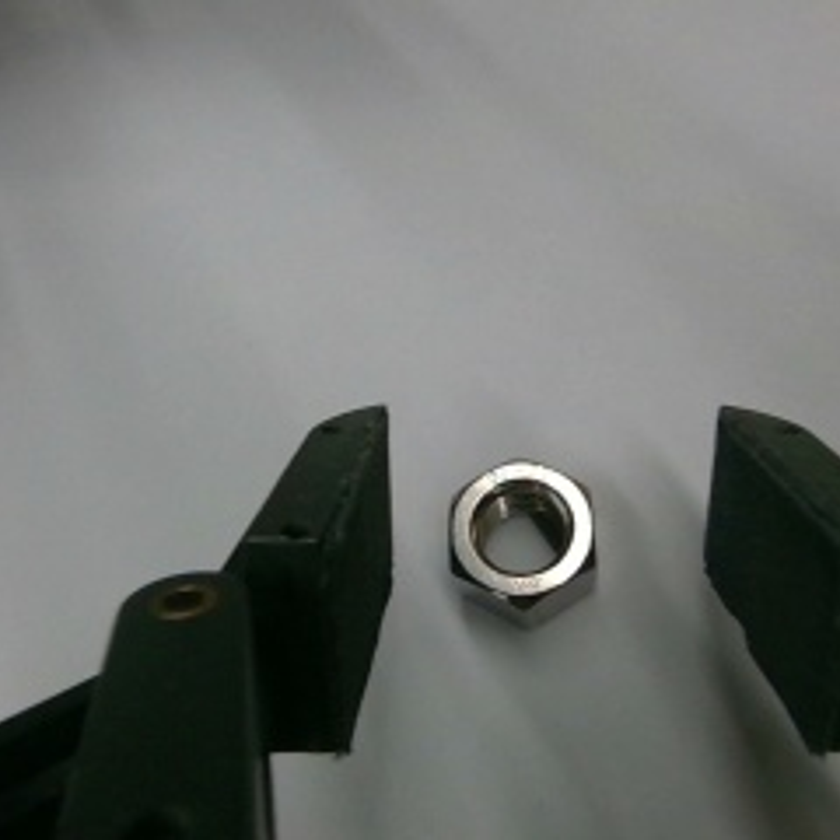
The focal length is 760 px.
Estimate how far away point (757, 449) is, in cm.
8.5
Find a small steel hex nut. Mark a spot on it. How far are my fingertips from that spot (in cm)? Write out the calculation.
Where the fingertips would meet: pixel (548, 463), depth: about 11.2 cm
Small steel hex nut: pixel (523, 488), depth: about 11.7 cm
Forward = object depth - fingertip depth = 11.7 - 11.2 = 0.5 cm
Right of the fingertips: about -0.4 cm
Down from the fingertips: about 0.4 cm
Straight-line distance = sqrt(forward^2 + right^2 + down^2) = sqrt(0.5^2 + (-0.4)^2 + 0.4^2) = 0.8 cm
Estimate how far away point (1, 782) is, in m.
0.058
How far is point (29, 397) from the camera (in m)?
0.147
